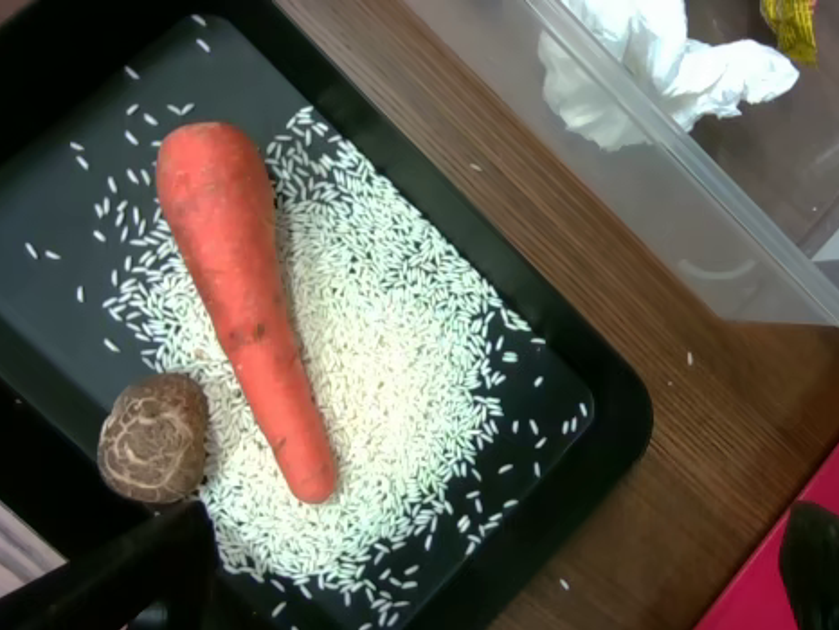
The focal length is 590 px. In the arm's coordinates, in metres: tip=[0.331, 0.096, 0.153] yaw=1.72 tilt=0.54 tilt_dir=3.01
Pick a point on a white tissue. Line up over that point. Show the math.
White tissue: at (701, 78)
Going straight down, the gripper lands at: (440, 425)
Error right in the image ~ 0.102 m
Error up in the image ~ 0.145 m
Image right, in the arm's axes = (cos(yaw), sin(yaw)) = (cos(1.72), sin(1.72)) = (-0.149, 0.989)
Image up, in the arm's axes = (-sin(yaw), cos(yaw)) = (-0.989, -0.149)
Move = error right * image right + error up * image up = 0.102 * (-0.149, 0.989) + 0.145 * (-0.989, -0.149) = (-0.159, 0.079) m
Target = tip + move = (0.331, 0.096) + (-0.159, 0.079) = (0.172, 0.175) m
Length of the move = sqrt((-0.159)**2 + 0.079**2) = 0.178 m
Already lined up (within 0.02 m)? 0.178 >= 0.02, so no
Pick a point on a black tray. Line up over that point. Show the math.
Black tray: at (36, 344)
Going straight down, the gripper lands at: (440, 425)
Error right in the image ~ -0.160 m
Error up in the image ~ 0.033 m
Image right, in the arm's axes = (cos(yaw), sin(yaw)) = (cos(1.72), sin(1.72)) = (-0.149, 0.989)
Image up, in the arm's axes = (-sin(yaw), cos(yaw)) = (-0.989, -0.149)
Move = error right * image right + error up * image up = -0.160 * (-0.149, 0.989) + 0.033 * (-0.989, -0.149) = (-0.009, -0.163) m
Target = tip + move = (0.331, 0.096) + (-0.009, -0.163) = (0.322, -0.067) m
Length of the move = sqrt((-0.009)**2 + (-0.163)**2) = 0.163 m
Already lined up (within 0.02 m)? 0.163 >= 0.02, so no
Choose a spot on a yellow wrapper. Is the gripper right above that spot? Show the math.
Yellow wrapper: at (787, 27)
Going straight down, the gripper lands at: (440, 425)
Error right in the image ~ 0.149 m
Error up in the image ~ 0.177 m
Image right, in the arm's axes = (cos(yaw), sin(yaw)) = (cos(1.72), sin(1.72)) = (-0.149, 0.989)
Image up, in the arm's axes = (-sin(yaw), cos(yaw)) = (-0.989, -0.149)
Move = error right * image right + error up * image up = 0.149 * (-0.149, 0.989) + 0.177 * (-0.989, -0.149) = (-0.197, 0.121) m
Target = tip + move = (0.331, 0.096) + (-0.197, 0.121) = (0.134, 0.217) m
Length of the move = sqrt((-0.197)**2 + 0.121**2) = 0.231 m
Lined up (within 0.02 m)? 0.231 >= 0.02, so no
